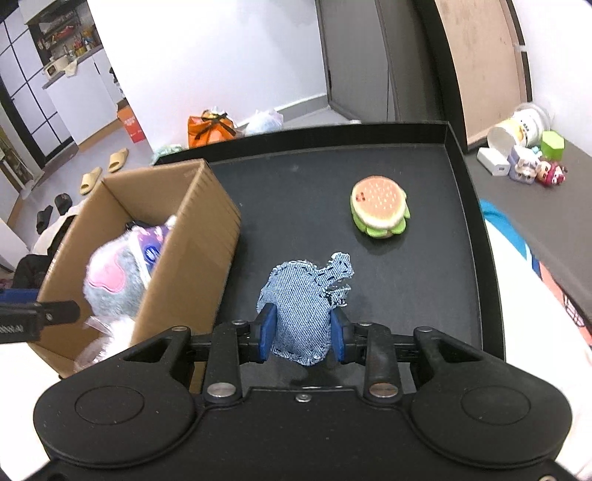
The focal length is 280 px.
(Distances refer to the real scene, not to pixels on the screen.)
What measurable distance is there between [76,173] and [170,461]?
7.593 feet

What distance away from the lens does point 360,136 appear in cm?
30.9

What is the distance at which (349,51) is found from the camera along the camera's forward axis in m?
0.961

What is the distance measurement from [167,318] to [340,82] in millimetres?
1326

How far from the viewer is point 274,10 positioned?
2.839 feet

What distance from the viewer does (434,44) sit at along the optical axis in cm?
28.6

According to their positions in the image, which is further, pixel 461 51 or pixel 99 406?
pixel 461 51

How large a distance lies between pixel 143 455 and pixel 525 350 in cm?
25.8

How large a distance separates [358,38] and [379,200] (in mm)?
1016

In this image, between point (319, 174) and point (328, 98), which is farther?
point (328, 98)

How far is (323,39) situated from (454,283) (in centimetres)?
131.7

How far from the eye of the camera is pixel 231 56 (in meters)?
0.947

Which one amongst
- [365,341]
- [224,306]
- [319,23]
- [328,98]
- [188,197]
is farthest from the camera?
[328,98]

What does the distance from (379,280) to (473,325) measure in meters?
0.092

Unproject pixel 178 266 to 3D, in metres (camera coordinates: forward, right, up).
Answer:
(0.175, -0.086, -0.016)

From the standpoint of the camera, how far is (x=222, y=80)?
3.320 ft

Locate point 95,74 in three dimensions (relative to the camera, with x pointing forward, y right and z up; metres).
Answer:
(1.362, -1.616, 1.314)

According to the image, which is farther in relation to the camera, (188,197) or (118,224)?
(118,224)

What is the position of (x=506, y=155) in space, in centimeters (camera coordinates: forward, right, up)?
(33.2, 31.9, 13.9)

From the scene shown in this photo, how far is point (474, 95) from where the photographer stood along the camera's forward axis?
1.173ft

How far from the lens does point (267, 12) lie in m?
0.859

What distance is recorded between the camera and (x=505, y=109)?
412 millimetres

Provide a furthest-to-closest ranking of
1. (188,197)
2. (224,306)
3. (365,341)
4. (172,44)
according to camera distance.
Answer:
(172,44) > (224,306) > (188,197) > (365,341)
